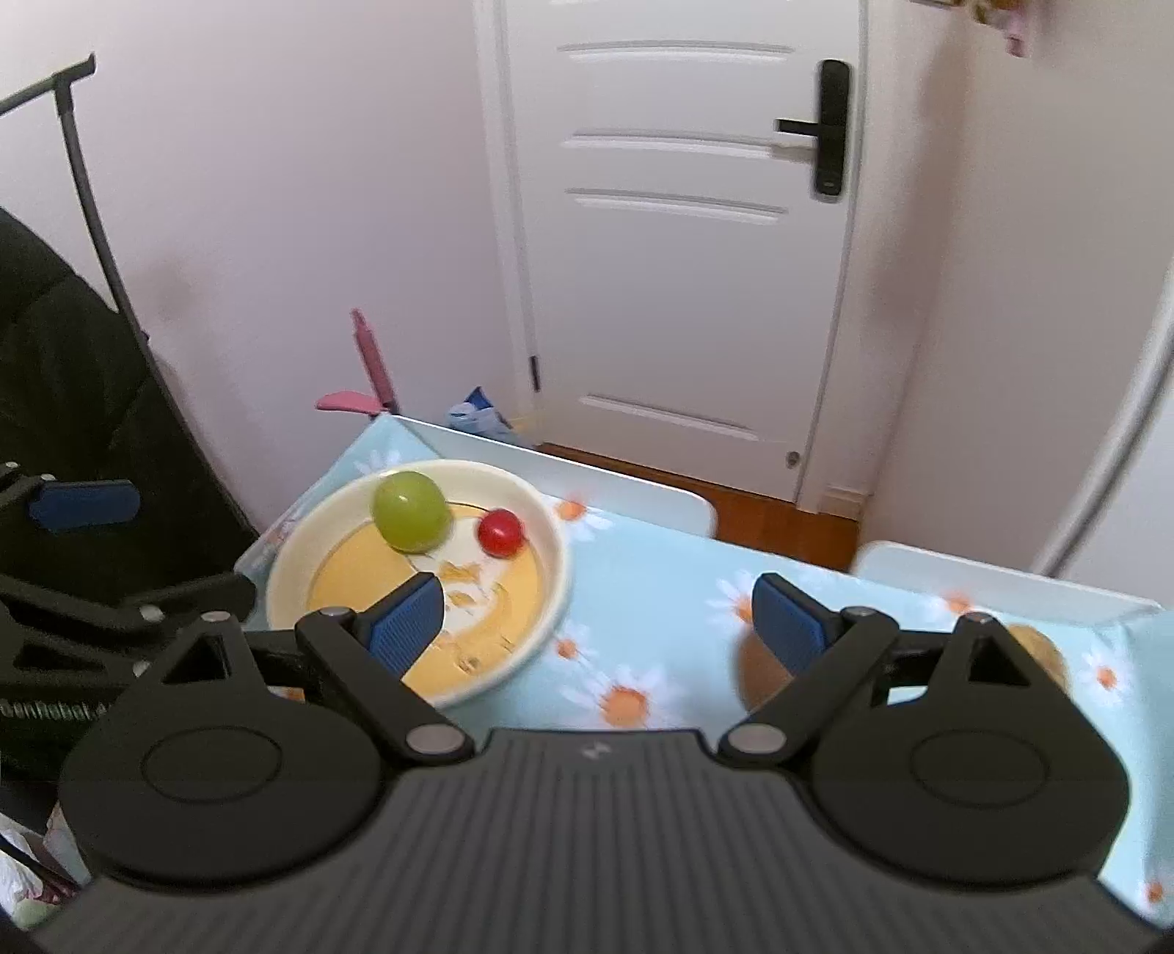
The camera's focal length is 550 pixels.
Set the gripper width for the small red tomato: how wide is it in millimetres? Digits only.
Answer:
32
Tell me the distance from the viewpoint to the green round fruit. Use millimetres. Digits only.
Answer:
339
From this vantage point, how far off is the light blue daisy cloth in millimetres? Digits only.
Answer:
341
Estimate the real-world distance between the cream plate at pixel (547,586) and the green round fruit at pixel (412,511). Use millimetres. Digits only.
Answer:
100
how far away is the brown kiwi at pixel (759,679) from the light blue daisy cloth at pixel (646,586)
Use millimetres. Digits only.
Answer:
103
